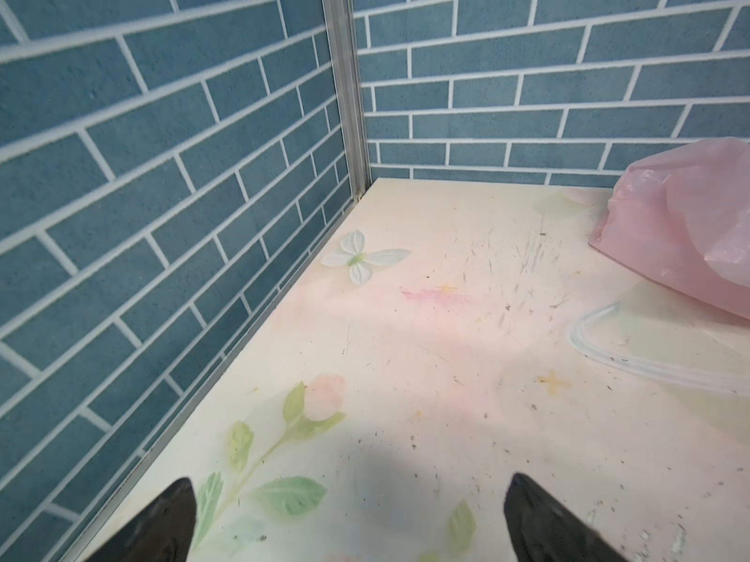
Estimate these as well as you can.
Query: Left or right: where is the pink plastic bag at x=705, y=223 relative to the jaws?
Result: right
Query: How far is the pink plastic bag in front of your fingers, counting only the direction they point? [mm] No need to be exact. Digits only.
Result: 210
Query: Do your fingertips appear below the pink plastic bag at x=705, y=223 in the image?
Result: yes
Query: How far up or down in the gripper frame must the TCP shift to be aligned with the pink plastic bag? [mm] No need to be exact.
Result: 27 up
